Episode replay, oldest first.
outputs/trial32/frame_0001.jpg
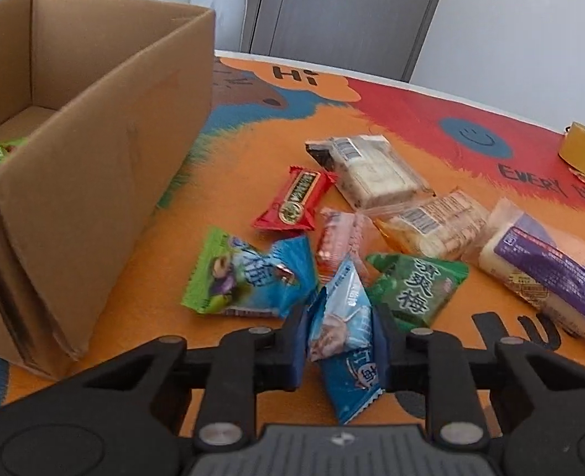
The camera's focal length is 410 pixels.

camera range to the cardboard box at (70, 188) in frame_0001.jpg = 11.5 cm.
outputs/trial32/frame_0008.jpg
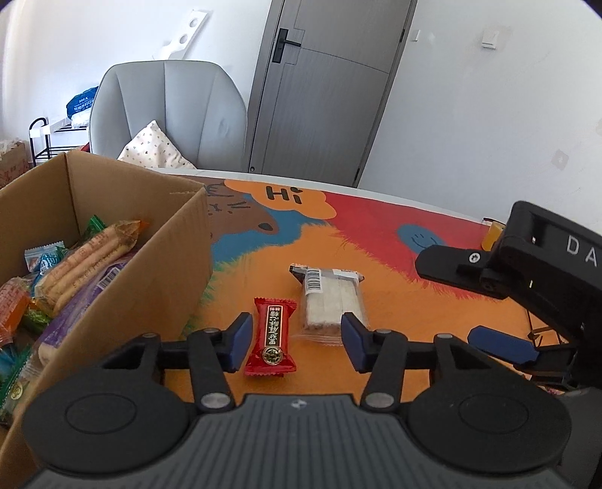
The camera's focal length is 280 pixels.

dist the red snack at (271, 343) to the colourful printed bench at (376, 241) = 22.3 cm.
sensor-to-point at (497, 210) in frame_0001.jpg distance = 24.8 cm.
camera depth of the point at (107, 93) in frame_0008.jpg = 50.3 cm.
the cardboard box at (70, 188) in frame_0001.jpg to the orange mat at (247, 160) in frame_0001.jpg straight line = 18.0 cm.
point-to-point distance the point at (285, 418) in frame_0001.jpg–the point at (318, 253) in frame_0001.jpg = 8.3 cm.
